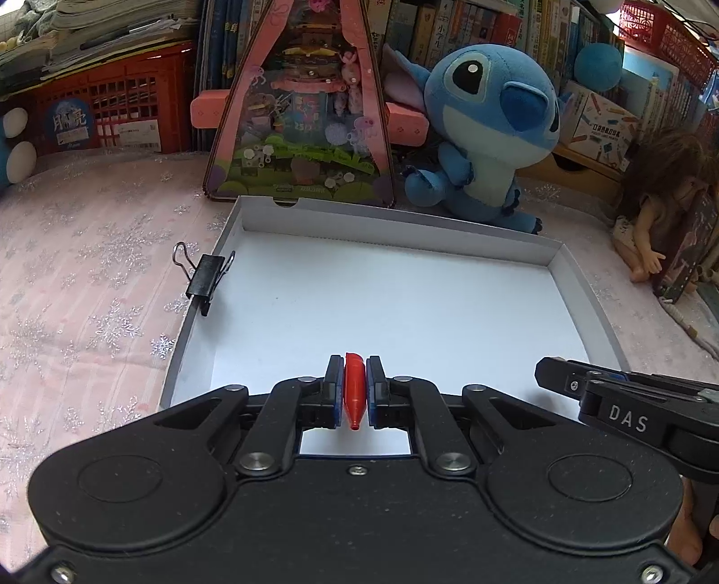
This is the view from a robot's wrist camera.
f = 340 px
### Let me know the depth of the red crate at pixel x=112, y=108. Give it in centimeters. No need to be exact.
28 cm.

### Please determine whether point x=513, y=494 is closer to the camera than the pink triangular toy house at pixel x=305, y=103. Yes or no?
Yes.

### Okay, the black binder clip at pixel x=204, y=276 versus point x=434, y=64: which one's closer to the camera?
The black binder clip at pixel x=204, y=276.

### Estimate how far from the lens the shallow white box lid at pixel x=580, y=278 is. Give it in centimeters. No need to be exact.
26 cm.

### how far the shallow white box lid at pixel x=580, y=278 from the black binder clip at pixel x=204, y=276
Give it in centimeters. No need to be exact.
30 cm.

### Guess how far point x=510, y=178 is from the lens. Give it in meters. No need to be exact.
0.30 m.

